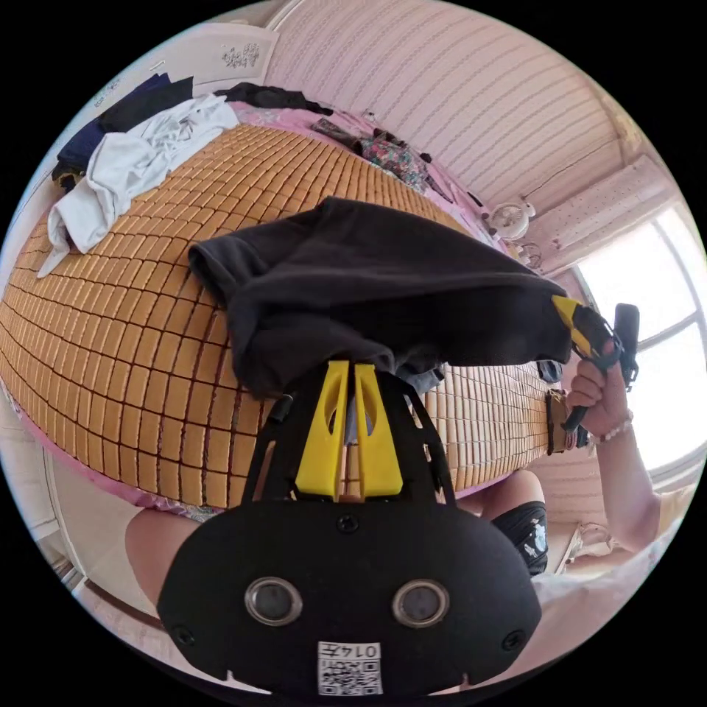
how far past the surface at (266, 212) is the surface at (513, 372), depth-wise
Give it in meters.
0.220
Say which is nearer to the lens: the surface at (234, 227) or the surface at (224, 330).
surface at (224, 330)
Which is closer to where the photo was taken from, the surface at (214, 472) or the surface at (277, 216)?
surface at (214, 472)
The surface at (512, 424): more than 0.2m from the lens or not?
yes
How long would a straight line from the surface at (277, 216) to the surface at (234, 227) be? Give it in meters.
0.066
How far is the surface at (266, 212) to the surface at (513, 372)? Give it in meters.
0.630
